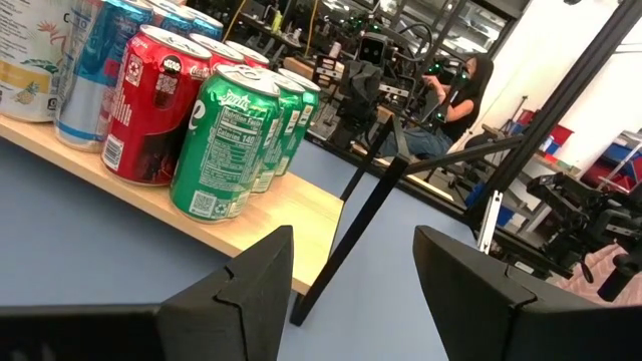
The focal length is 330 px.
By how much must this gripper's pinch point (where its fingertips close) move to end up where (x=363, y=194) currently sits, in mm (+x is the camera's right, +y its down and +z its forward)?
(73, 3, 566)

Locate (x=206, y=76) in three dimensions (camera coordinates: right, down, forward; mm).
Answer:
(-94, -86, 259)

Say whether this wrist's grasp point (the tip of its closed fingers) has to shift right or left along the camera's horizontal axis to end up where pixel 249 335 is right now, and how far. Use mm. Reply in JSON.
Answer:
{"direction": "left", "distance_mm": 25}

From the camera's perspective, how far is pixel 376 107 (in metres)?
0.651

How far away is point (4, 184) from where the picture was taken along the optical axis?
281 millimetres

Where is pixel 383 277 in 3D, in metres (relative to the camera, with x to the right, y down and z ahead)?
(0.079, 0.124, 0.429)

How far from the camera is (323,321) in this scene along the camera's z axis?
0.312 metres

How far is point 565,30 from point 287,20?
3617 mm

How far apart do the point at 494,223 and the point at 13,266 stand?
0.772 metres

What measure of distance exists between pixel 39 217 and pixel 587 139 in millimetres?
4939

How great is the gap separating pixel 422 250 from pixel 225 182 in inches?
8.06

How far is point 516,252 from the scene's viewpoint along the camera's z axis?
0.784 metres

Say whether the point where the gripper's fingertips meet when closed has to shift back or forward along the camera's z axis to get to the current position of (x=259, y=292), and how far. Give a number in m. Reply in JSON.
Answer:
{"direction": "back", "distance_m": 0.042}

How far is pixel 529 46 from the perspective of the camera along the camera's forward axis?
4.343 metres

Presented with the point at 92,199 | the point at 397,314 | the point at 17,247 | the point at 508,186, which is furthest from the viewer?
the point at 508,186

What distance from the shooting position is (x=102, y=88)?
10.61 inches

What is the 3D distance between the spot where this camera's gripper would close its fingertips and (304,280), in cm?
18.2

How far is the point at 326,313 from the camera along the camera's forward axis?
1.061 feet

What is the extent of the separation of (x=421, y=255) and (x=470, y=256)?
0.065 ft

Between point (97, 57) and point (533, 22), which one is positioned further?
point (533, 22)

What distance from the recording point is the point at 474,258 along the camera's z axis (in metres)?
0.078

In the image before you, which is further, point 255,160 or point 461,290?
point 255,160

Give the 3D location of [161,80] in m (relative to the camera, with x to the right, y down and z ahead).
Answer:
(-0.122, -0.077, 0.243)

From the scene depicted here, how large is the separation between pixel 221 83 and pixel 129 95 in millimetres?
76

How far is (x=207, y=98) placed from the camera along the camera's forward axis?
24.2 centimetres

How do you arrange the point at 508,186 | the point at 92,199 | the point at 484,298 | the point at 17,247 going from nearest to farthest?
the point at 484,298, the point at 17,247, the point at 92,199, the point at 508,186

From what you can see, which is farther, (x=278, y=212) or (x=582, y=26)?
(x=582, y=26)
